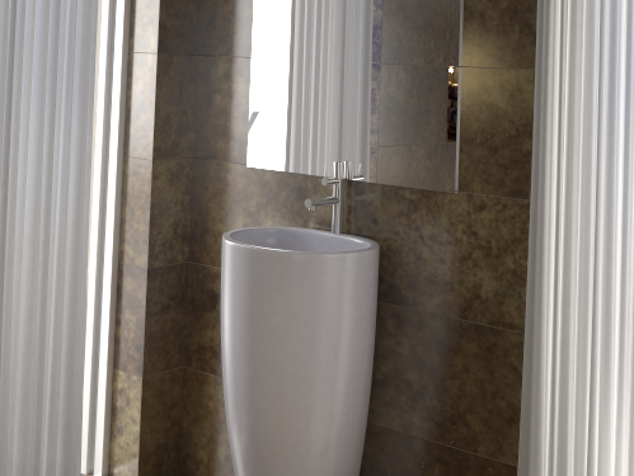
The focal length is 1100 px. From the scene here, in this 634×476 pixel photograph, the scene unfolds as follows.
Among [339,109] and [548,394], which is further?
[339,109]

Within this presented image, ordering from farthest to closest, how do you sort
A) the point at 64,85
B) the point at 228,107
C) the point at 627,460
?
the point at 228,107, the point at 64,85, the point at 627,460

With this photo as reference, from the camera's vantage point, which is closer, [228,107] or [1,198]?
[1,198]

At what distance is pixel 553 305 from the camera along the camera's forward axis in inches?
121

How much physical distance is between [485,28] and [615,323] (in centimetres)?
84

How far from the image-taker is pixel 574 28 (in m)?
2.94

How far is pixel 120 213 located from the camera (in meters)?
3.77

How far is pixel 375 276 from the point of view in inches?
128

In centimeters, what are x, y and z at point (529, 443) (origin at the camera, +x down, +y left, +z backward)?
(52, -55, -316)

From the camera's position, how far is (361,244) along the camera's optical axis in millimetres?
3370

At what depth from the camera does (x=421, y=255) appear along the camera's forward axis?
334 centimetres

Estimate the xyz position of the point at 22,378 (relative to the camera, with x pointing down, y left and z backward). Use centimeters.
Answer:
(41, 86, -330)

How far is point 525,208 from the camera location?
3.13m

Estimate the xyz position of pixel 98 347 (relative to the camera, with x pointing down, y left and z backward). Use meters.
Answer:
(0.37, 0.75, -3.86)

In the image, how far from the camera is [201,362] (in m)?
3.89

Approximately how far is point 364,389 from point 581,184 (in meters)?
0.85

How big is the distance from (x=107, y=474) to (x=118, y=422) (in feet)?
0.61

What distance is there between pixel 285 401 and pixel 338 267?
1.29ft

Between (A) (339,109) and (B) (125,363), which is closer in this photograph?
(A) (339,109)

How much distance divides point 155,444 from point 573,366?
58.4 inches

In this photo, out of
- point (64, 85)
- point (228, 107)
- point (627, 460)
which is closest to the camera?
point (627, 460)

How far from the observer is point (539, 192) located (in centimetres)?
305

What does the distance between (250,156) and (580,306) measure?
117 centimetres
